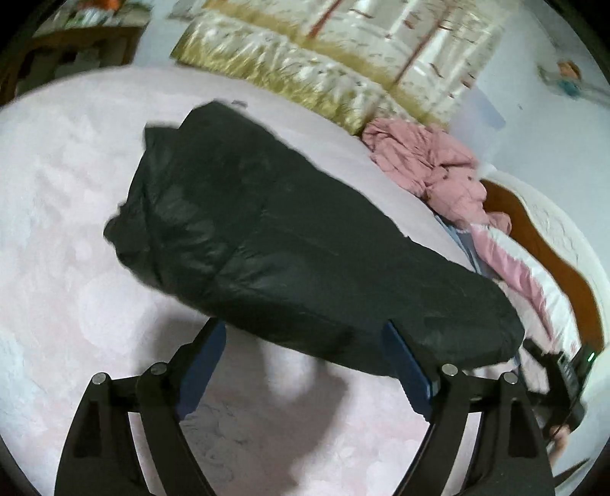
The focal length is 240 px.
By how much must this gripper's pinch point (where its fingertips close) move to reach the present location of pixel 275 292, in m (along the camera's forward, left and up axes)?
(0.012, 0.018, 0.013)

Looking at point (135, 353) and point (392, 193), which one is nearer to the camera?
point (135, 353)

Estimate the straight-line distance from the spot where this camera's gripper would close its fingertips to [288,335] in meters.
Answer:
0.04

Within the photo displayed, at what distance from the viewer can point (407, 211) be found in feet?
2.24

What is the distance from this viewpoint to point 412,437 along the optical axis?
0.579ft

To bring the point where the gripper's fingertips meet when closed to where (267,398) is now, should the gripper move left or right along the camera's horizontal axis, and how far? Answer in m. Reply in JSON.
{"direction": "left", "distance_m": 0.028}

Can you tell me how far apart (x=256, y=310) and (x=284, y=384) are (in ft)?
0.23

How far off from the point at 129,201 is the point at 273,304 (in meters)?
0.12

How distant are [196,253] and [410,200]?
2.808 ft

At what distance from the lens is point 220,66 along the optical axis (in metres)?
0.86

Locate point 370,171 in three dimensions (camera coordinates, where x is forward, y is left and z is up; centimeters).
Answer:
(77.7, -23.5, 30.4)

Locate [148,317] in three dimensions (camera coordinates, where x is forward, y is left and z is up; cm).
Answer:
(14.2, 11.6, -4.5)

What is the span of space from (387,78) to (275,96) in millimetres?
597

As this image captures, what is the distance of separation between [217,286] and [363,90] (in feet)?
4.07

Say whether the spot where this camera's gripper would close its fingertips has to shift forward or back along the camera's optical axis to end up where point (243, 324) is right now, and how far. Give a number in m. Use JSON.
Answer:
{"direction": "forward", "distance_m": 0.032}

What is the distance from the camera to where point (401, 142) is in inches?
38.61

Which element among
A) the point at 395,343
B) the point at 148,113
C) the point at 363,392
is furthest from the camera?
the point at 148,113

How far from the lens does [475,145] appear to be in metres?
1.15

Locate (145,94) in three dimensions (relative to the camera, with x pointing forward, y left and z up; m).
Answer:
(0.379, 0.400, 0.410)

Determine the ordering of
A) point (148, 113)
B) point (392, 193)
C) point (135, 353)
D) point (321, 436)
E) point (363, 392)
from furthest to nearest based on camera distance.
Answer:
point (392, 193)
point (148, 113)
point (363, 392)
point (321, 436)
point (135, 353)

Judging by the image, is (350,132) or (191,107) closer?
(191,107)

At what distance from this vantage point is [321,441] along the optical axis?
0.470ft

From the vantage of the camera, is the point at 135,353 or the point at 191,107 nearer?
the point at 135,353

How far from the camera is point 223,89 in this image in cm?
67.6

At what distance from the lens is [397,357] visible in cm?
9.2

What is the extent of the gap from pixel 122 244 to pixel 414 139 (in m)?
1.22

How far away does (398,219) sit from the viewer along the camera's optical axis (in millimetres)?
581
